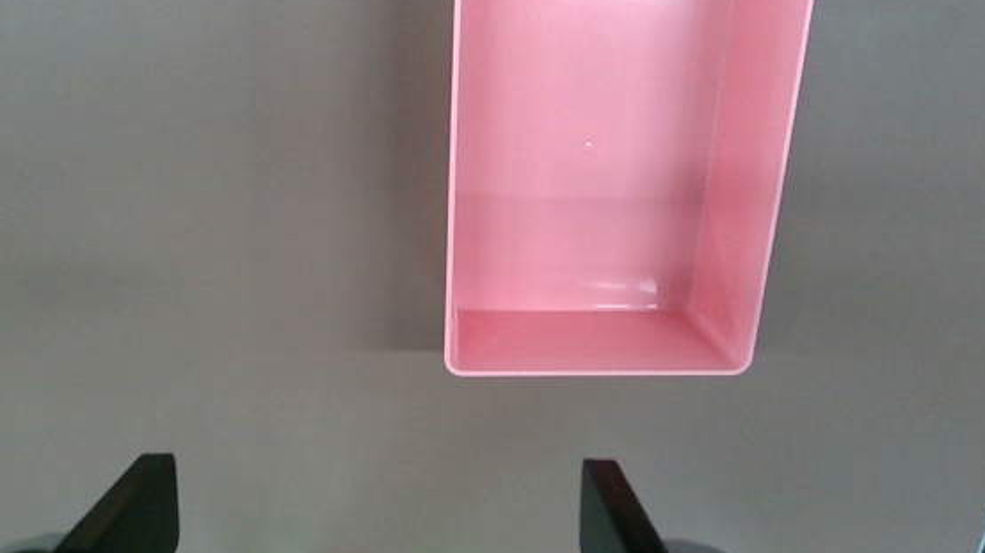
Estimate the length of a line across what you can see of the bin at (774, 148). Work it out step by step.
True size ≈ 25.5 cm
Edges: (449, 150), (787, 161)
Size in the image = √((787 - 449)² + (161 - 150)²) = 338 px
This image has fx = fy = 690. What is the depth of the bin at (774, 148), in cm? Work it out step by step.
Distance = focal length × true size / size in the image = 690 × 25.5 / 338 = 52.1 cm
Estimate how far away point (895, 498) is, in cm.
69.9
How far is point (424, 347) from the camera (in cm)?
63.1
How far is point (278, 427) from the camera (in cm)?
65.1
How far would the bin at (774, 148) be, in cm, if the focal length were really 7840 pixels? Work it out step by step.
Distance = focal length × true size / size in the image = 7840 × 25.5 / 338 = 591.5 cm
